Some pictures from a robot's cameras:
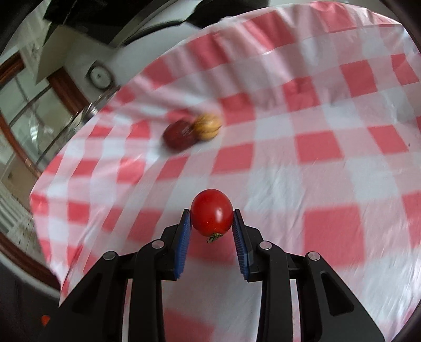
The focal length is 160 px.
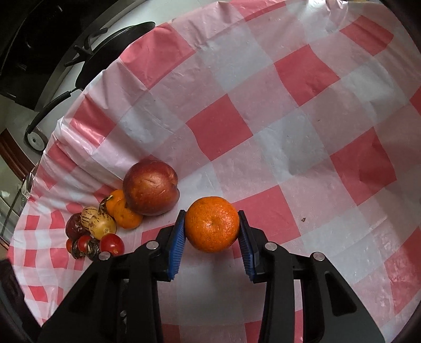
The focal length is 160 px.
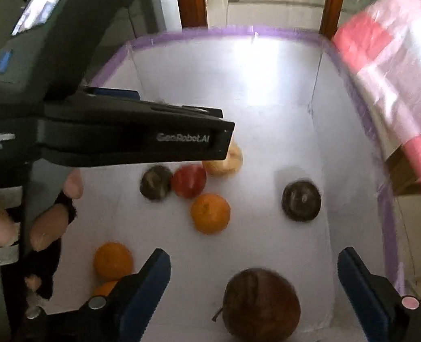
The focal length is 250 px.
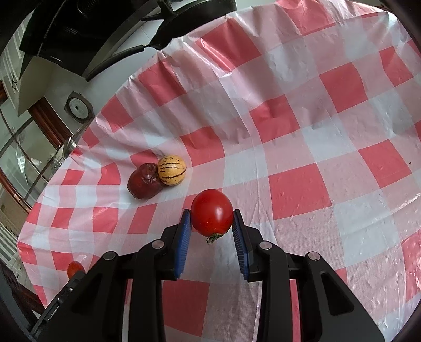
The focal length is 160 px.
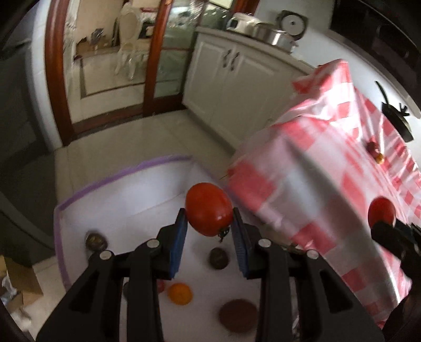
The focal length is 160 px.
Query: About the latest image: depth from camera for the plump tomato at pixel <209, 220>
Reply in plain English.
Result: The depth is 4.0 in.
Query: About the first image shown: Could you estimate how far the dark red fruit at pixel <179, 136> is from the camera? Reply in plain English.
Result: The depth is 10.5 in.
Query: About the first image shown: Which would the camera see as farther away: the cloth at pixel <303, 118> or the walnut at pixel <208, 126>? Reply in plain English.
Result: The walnut is further away.
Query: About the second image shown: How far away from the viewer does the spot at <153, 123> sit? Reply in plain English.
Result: Looks like 6.2 in.
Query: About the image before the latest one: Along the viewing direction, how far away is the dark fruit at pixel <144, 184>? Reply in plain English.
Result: It's roughly 9.3 in from the lens.
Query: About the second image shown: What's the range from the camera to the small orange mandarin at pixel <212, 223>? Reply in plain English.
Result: Estimated at 4.0 in.
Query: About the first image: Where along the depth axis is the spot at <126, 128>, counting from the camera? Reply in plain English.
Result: About 13.6 in.
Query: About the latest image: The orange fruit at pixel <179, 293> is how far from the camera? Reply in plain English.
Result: I'd estimate 7.6 in.
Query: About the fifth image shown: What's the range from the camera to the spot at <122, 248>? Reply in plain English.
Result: Its depth is about 9.3 in.
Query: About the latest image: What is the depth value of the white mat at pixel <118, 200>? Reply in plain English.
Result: Looks like 9.3 in.
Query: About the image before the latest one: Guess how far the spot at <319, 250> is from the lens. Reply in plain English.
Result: Roughly 3.7 in from the viewpoint.
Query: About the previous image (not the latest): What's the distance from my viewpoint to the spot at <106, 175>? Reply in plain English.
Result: Roughly 12.1 in.
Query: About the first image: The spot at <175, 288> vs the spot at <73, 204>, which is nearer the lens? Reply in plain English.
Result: I'd say the spot at <175, 288>.
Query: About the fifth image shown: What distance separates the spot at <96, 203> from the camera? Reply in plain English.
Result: Looks like 8.0 in.
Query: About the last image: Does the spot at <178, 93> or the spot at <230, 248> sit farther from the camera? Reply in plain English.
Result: The more distant is the spot at <178, 93>.
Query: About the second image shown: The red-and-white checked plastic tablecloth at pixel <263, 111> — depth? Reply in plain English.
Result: Depth: 5.6 in.
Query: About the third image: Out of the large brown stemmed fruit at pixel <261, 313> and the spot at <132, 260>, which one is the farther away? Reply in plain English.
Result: The spot at <132, 260> is further away.
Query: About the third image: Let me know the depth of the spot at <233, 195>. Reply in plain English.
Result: It's roughly 10.8 in from the lens.
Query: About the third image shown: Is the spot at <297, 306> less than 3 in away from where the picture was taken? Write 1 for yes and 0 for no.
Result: 0
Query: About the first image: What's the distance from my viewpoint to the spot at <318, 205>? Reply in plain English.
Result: Its depth is about 4.8 in.
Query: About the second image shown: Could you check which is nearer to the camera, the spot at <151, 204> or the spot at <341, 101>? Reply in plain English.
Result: It looks like the spot at <341, 101> is nearer.
